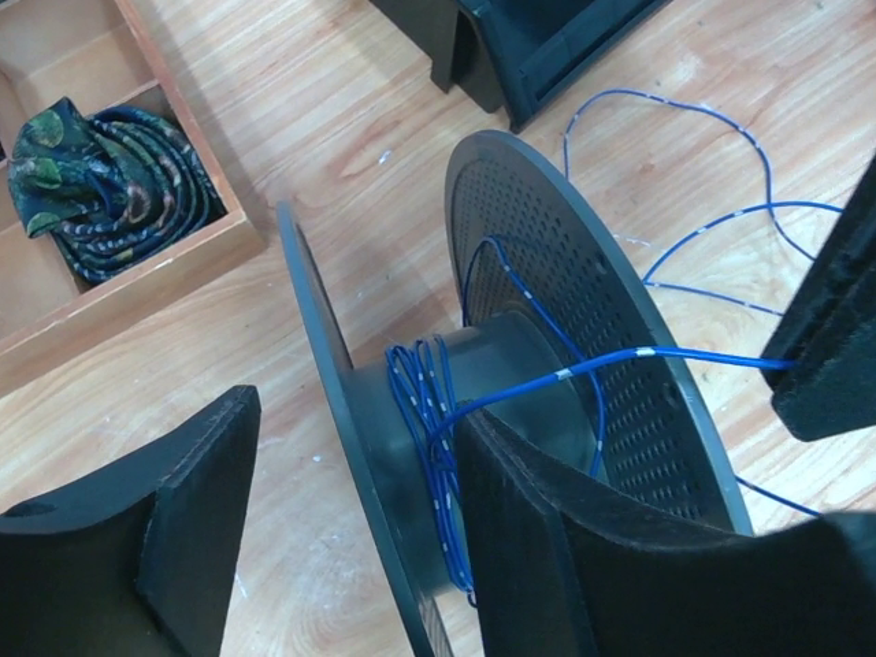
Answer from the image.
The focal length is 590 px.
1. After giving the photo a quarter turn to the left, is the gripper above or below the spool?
Below
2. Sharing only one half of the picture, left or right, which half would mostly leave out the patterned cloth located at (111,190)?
Right
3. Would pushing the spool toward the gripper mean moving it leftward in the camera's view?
Yes
